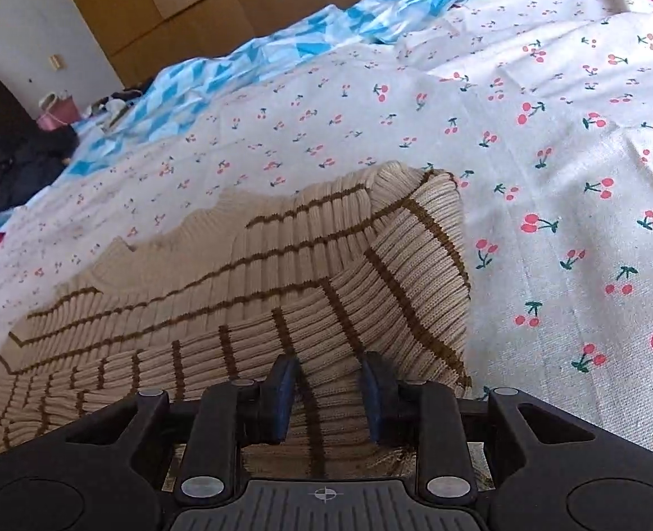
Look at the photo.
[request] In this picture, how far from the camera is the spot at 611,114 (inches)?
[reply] 7.4 inches
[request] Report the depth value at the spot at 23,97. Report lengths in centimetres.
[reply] 134.7 centimetres
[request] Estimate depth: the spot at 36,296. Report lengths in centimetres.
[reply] 38.3 centimetres
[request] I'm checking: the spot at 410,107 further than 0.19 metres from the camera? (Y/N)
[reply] Y
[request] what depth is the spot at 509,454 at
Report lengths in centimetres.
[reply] 6.7 centimetres
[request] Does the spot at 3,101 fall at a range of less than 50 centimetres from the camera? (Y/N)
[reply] N
